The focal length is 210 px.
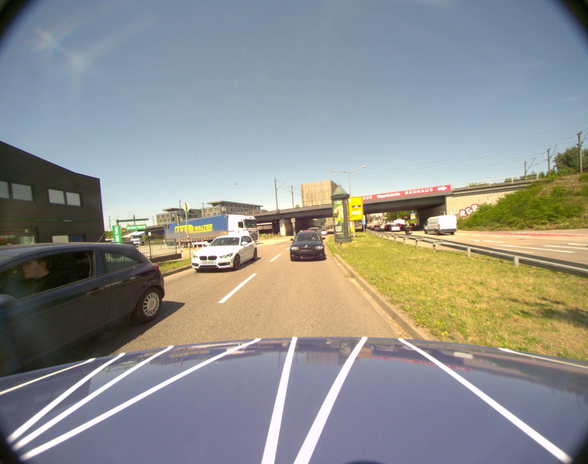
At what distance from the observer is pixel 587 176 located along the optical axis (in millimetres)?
26397

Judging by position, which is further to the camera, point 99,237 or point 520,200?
point 520,200

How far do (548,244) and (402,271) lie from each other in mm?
14995

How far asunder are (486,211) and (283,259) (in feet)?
116

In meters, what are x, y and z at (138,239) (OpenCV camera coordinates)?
(-43.96, 1.40, 57.84)

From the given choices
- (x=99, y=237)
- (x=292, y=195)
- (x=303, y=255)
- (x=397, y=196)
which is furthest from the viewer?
(x=292, y=195)

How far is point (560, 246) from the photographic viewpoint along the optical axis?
488 inches

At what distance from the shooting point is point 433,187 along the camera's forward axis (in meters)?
37.0

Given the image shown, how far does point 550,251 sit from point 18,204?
102ft

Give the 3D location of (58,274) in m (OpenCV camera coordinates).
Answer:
(-3.05, 0.52, 2.66)

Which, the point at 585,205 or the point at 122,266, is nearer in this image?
the point at 122,266

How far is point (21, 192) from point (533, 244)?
34.3 meters

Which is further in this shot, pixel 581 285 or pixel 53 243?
pixel 53 243

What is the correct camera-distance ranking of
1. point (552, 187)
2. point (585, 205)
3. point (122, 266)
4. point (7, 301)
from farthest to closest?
point (552, 187)
point (585, 205)
point (122, 266)
point (7, 301)

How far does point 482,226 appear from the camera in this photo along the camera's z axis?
28979 mm

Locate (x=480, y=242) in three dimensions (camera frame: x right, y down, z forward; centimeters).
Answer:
(1574, 67, 1755)

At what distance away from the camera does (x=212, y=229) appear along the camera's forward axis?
2743 cm

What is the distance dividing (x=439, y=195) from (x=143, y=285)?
44.1m

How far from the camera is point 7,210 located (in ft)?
41.0

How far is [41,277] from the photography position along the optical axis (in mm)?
2533

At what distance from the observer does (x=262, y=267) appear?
9538 millimetres

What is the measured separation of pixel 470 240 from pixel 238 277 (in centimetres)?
2177

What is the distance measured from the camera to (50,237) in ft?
48.0
